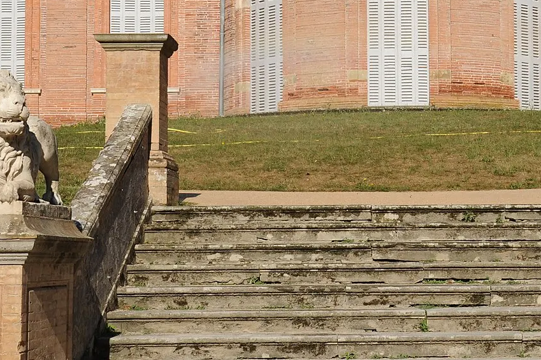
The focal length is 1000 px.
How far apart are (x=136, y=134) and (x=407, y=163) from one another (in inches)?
225

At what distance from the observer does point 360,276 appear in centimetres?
755

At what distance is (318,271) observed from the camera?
7.62 m

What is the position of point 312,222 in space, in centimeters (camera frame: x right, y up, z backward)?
(36, -36, -856)

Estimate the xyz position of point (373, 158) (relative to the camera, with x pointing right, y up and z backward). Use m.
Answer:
(1.41, 0.29, -13.79)

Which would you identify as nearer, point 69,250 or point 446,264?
point 69,250

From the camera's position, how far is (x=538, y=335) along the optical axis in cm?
656

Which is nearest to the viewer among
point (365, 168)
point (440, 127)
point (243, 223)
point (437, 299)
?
point (437, 299)

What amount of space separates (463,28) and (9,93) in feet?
51.1

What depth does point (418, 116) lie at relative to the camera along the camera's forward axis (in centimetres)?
1822

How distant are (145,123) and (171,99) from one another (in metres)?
14.3

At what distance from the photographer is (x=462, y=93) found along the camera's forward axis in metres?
20.1

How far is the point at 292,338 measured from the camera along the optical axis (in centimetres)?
674

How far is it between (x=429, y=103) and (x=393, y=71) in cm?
102

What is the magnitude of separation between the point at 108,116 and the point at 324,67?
11527 millimetres

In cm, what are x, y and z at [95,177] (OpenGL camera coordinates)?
(-124, 2, -749)

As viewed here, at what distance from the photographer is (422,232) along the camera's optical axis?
327 inches

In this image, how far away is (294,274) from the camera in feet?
25.2

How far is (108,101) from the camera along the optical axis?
960 cm

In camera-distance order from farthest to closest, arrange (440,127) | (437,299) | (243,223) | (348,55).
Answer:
1. (348,55)
2. (440,127)
3. (243,223)
4. (437,299)

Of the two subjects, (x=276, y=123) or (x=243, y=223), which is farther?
(x=276, y=123)

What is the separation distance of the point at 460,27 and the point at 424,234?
41.8 ft

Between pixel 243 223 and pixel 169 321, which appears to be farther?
pixel 243 223
